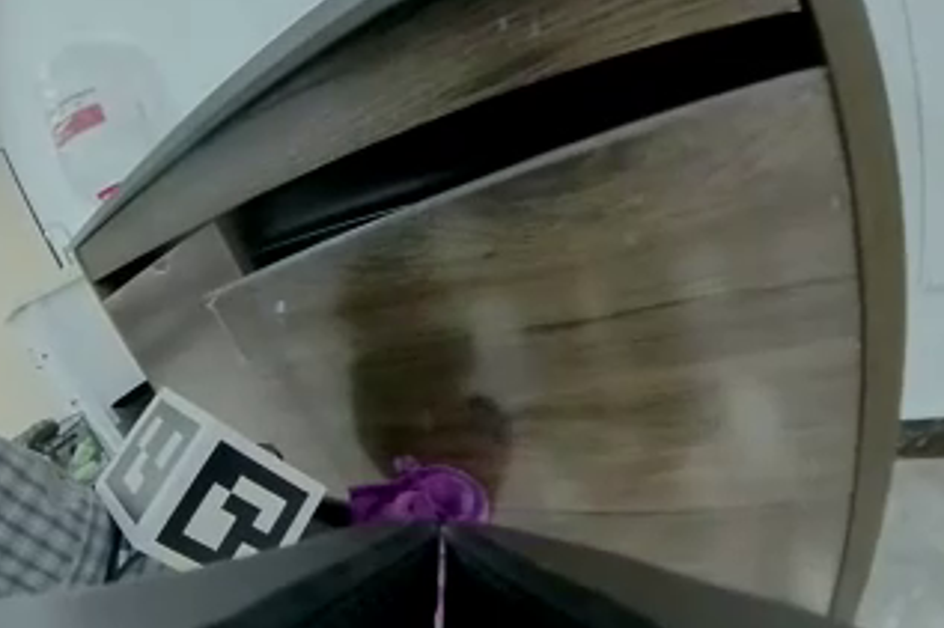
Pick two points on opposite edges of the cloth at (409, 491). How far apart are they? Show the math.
True size ~ 8.8 cm
Opposite edges: (350, 489), (487, 494)
Size in the image = sqrt((487 - 350)**2 + (494 - 489)**2) = 137 px
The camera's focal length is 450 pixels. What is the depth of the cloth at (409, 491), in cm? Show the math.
Depth = focal length * true size / size in the image = 450 * 8.8 / 137 = 28.9 cm
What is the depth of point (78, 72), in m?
0.93
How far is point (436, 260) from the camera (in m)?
0.22
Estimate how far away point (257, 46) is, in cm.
79.3
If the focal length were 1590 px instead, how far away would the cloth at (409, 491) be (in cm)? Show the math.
Depth = focal length * true size / size in the image = 1590 * 8.8 / 137 = 102.1 cm
